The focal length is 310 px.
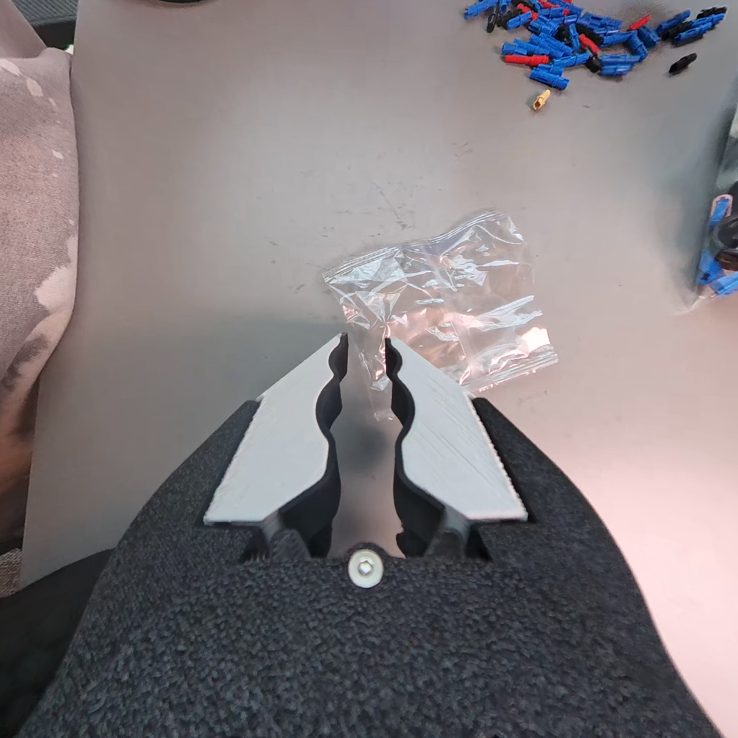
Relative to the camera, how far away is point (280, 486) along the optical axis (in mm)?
69

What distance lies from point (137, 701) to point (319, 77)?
10.78 inches

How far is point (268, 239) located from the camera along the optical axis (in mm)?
175

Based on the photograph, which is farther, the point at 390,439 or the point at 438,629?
the point at 390,439

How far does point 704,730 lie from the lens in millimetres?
40

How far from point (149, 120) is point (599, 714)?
0.29 meters

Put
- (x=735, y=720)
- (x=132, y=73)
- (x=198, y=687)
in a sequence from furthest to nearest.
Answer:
(x=132, y=73) > (x=735, y=720) > (x=198, y=687)

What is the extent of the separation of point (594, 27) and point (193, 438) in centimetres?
35.1

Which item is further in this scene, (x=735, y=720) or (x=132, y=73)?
(x=132, y=73)

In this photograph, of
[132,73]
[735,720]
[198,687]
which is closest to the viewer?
[198,687]

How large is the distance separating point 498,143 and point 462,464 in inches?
8.10

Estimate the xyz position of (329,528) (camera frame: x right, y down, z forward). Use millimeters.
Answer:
(-19, 77, 149)

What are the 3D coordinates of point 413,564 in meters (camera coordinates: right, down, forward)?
(0.008, 0.033, 0.052)

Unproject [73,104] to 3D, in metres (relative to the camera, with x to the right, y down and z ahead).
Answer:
(-0.178, -0.159, 0.186)

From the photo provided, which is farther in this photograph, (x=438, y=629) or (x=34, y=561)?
(x=34, y=561)

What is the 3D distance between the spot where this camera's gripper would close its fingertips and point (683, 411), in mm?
171

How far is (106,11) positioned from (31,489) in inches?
11.45

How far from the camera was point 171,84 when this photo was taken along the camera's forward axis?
0.19m

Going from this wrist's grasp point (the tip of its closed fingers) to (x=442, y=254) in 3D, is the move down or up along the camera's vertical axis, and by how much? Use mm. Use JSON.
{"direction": "up", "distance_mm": 51}

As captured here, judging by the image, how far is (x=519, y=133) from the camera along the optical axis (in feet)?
0.63

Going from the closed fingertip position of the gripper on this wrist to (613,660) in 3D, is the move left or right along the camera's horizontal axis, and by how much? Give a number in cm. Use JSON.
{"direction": "right", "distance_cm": 3.3}

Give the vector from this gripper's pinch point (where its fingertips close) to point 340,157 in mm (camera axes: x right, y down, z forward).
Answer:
(-17, -112, 33)

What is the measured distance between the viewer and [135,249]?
0.17 m

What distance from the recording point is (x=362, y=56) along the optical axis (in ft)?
0.65

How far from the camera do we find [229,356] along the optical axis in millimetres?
163

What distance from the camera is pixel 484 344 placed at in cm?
16.8

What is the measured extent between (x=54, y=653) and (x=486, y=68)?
37.0 cm
